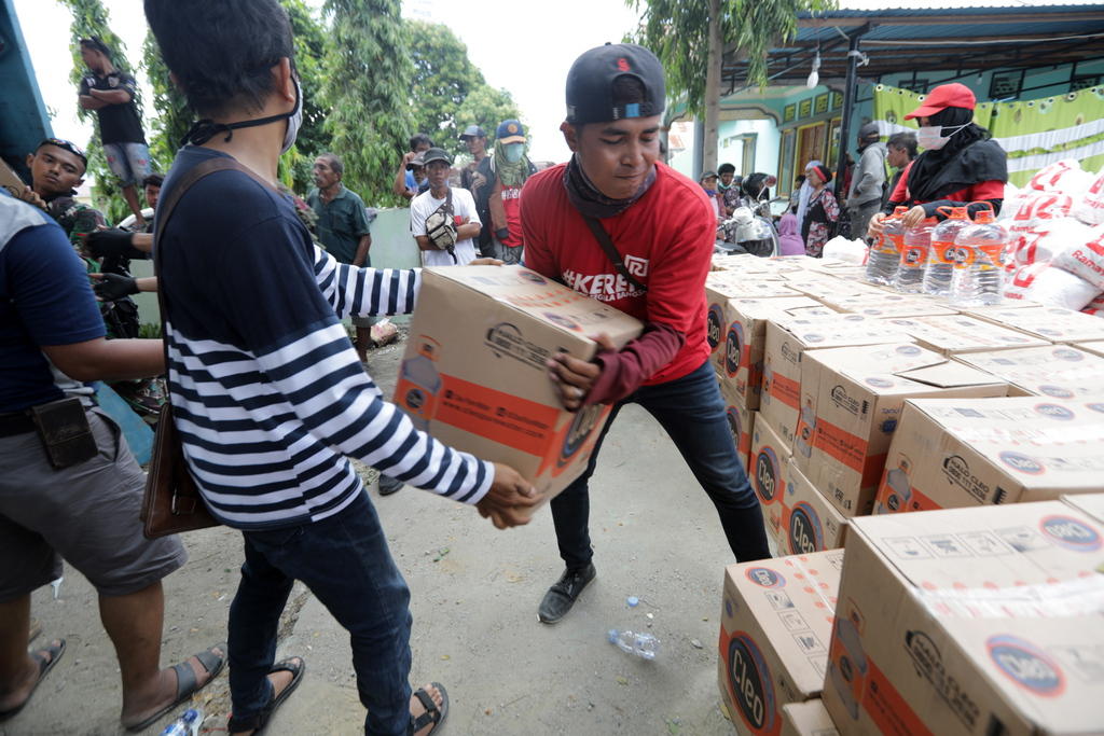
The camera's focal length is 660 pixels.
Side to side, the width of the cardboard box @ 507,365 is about 0.45 metres.
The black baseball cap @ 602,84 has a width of 0.17 metres.
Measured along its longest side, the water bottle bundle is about 0.53 metres.
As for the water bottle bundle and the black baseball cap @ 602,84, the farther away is the water bottle bundle.
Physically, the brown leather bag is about 0.76 metres in length.
